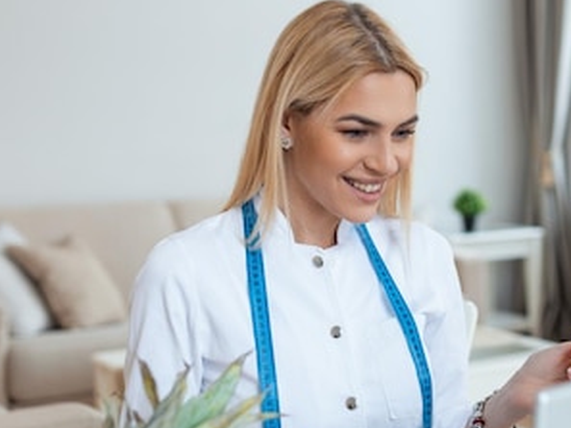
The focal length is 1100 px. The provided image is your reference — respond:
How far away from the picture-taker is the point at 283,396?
142 cm

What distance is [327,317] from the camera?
1463 mm

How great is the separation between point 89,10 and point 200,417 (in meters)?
4.06

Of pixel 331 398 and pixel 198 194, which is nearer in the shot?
pixel 331 398

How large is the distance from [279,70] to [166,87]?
350 centimetres

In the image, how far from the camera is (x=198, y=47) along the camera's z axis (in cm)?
495

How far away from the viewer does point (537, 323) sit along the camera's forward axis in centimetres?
538

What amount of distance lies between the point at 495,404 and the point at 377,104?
16.3 inches

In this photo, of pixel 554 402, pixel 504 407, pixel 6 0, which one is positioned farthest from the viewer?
pixel 6 0

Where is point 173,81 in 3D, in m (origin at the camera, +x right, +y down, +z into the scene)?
(-0.48, -0.58, 4.91)

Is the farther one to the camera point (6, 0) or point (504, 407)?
point (6, 0)

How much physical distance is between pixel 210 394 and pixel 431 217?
15.1 ft

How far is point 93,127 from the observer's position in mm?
4752

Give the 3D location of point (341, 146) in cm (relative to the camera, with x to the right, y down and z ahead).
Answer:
(7, -9, 143)

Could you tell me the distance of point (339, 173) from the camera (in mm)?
1449

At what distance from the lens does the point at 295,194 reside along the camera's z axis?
1.53m

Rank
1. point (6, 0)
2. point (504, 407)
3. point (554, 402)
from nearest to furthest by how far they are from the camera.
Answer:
1. point (554, 402)
2. point (504, 407)
3. point (6, 0)

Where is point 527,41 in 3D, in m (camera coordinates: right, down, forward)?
(1.26, -0.90, 5.66)

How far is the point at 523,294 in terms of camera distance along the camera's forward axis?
5.70m

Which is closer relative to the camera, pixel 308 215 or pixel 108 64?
pixel 308 215

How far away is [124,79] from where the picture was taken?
4.80m

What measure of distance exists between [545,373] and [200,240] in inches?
18.7

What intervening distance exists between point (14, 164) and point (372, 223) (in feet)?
10.7
